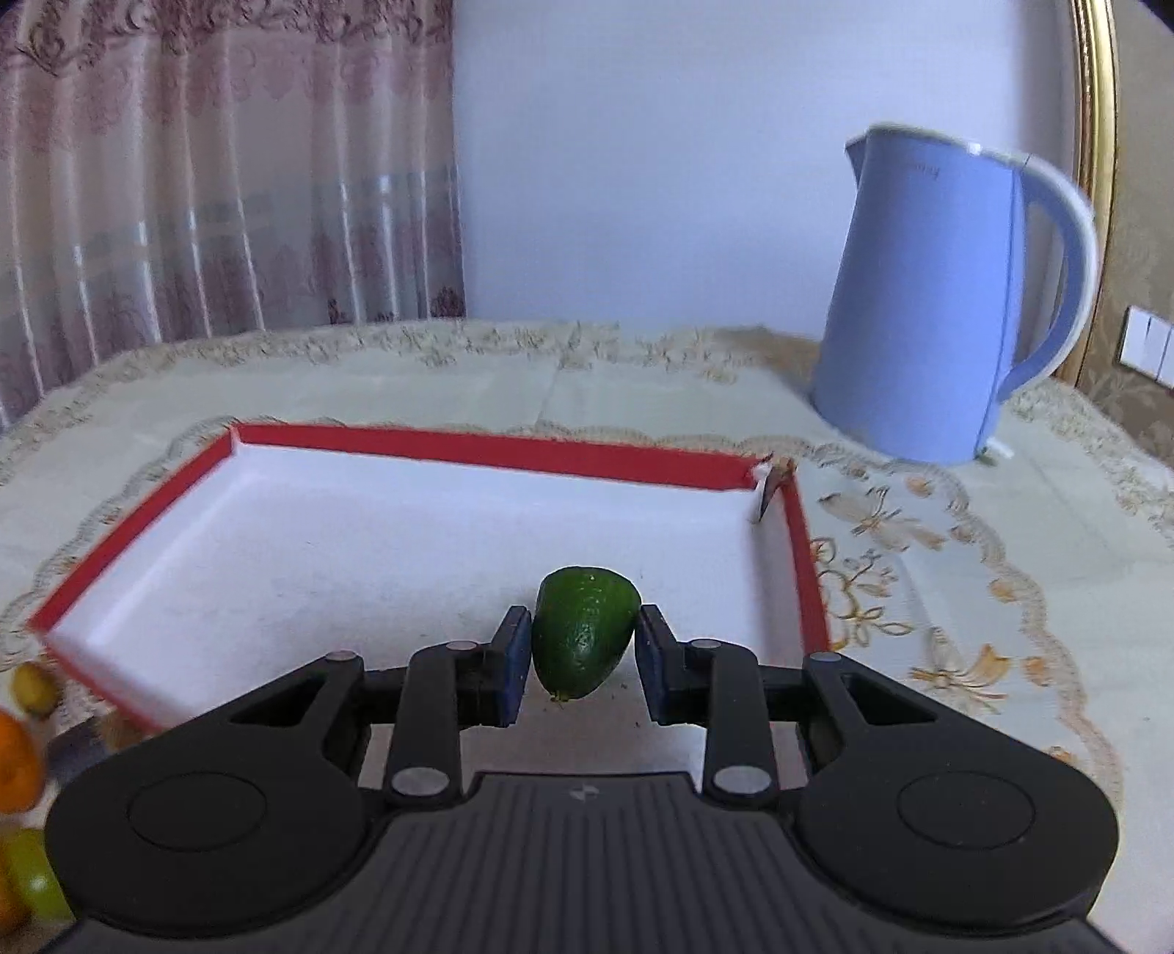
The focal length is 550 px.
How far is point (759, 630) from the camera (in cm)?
20.6
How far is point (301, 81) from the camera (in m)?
0.70
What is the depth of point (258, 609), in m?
0.21
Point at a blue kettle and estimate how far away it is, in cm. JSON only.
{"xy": [919, 369], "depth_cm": 30.9}
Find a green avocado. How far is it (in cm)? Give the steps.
Location: (585, 614)
Edges: (559, 700), (598, 568)
Span in pixels = sqrt((598 - 559)^2 + (700 - 568)^2) = 138 px
Actual span: about 3.6 cm
Depth = focal length * actual span / span in pixels = 550 * 3.6 / 138 = 14.3 cm
